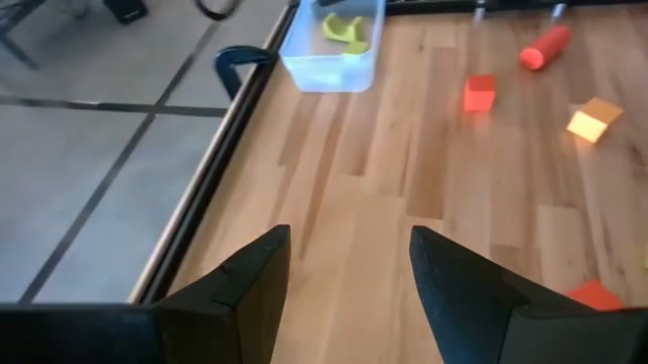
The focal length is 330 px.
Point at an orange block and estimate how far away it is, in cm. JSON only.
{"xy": [599, 112], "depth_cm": 33.7}
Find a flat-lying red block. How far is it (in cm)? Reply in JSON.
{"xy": [480, 84], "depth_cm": 39.2}
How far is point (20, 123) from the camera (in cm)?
221.0
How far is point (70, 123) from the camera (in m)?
2.101
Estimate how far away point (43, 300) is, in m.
1.398
